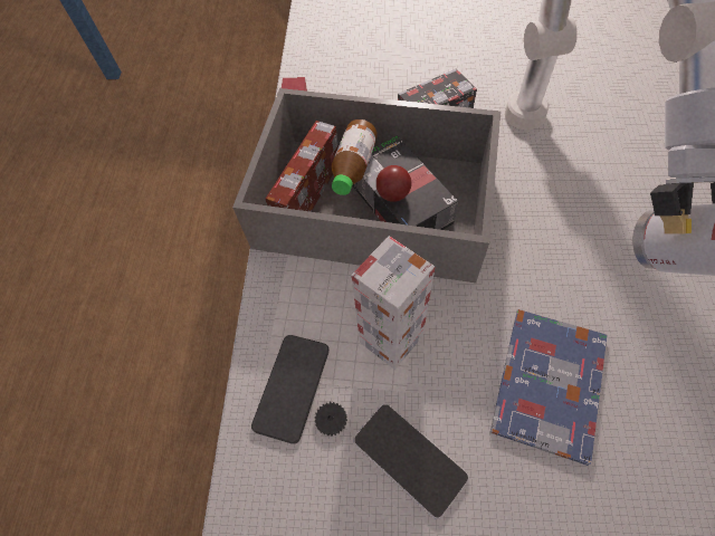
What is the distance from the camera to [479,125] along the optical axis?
2.761ft

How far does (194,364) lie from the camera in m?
1.667

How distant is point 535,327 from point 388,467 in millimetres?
299

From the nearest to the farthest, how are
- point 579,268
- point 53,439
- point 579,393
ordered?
point 579,393, point 579,268, point 53,439

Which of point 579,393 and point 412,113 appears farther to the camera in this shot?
point 412,113

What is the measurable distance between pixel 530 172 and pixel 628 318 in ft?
1.006

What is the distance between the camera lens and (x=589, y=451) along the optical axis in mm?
661

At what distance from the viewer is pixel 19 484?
150.8 cm

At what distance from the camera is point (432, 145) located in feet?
2.967

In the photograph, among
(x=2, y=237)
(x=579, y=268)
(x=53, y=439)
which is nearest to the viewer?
(x=579, y=268)

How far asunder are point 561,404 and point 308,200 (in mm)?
503

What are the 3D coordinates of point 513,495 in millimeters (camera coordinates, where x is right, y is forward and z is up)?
(202, 649, -295)

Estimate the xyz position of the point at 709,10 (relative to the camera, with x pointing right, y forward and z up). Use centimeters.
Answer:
(37.2, 52.7, 27.1)

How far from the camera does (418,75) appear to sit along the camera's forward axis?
1.047m

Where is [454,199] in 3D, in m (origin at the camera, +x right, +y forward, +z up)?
(0.155, 0.803, 0.110)

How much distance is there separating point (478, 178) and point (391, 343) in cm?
40.0

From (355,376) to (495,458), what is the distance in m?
0.221

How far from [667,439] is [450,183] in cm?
51.0

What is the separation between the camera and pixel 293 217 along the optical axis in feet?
2.430

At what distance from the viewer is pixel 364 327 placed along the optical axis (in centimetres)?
68.7

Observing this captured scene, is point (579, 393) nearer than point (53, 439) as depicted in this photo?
Yes

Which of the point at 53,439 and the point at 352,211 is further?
the point at 53,439

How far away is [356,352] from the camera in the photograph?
75.5cm
